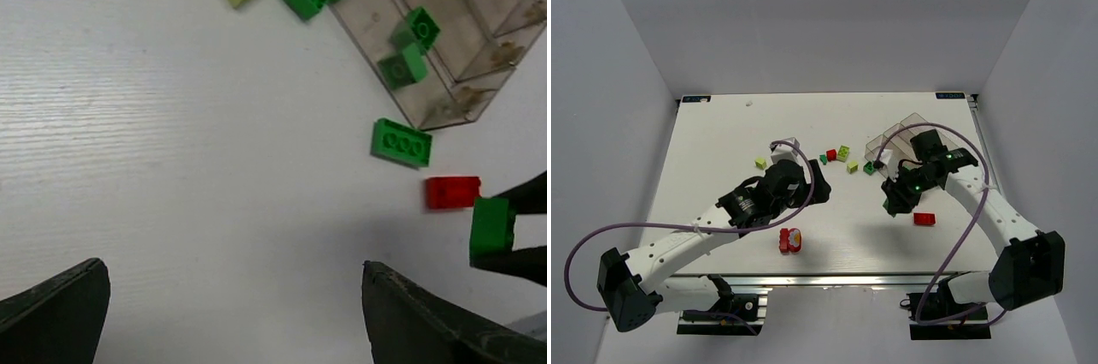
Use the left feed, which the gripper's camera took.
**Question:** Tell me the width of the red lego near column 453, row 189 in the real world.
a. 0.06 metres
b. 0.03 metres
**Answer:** b. 0.03 metres

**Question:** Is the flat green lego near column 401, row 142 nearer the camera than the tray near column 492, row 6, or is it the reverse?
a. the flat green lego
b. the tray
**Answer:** a. the flat green lego

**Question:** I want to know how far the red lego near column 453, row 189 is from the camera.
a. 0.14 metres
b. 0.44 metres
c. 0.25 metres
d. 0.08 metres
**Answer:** b. 0.44 metres

